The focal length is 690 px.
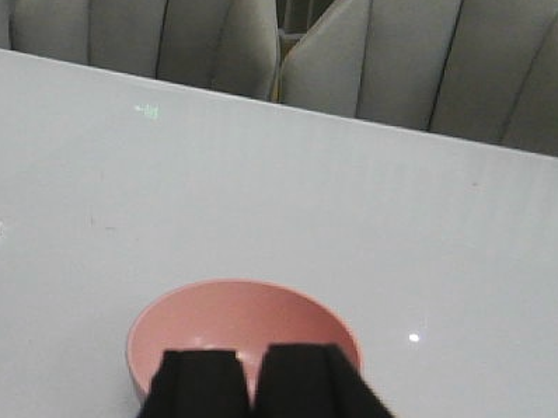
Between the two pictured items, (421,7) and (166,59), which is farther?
(166,59)

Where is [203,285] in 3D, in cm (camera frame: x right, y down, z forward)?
(-4.9, 5.0, 44.6)

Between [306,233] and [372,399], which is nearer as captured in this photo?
[372,399]

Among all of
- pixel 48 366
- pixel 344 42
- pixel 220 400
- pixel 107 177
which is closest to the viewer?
pixel 220 400

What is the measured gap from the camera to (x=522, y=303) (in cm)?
57.2

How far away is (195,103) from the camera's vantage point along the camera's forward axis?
899 millimetres

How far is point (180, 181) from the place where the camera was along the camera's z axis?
0.697 metres

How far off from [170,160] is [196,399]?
25.93 inches

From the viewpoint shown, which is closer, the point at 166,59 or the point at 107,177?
the point at 107,177

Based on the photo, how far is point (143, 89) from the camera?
36.52 inches

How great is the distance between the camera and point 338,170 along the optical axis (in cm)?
76.3

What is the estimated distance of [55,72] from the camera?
0.948 m

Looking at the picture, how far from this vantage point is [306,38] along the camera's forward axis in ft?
3.677

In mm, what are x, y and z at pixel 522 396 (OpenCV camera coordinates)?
(161, 125, 474)

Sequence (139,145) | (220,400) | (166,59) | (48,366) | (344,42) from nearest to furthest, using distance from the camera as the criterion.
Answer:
(220,400) → (48,366) → (139,145) → (344,42) → (166,59)

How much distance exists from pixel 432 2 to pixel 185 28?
421 mm

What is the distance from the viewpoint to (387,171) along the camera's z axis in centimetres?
77.3

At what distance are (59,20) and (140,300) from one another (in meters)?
0.840

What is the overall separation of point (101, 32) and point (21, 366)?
91.5 cm

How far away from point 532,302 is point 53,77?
0.668m

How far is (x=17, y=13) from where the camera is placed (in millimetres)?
1165

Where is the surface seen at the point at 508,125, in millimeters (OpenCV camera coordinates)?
(352, -129, 1095)

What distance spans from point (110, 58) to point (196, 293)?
91.0 cm
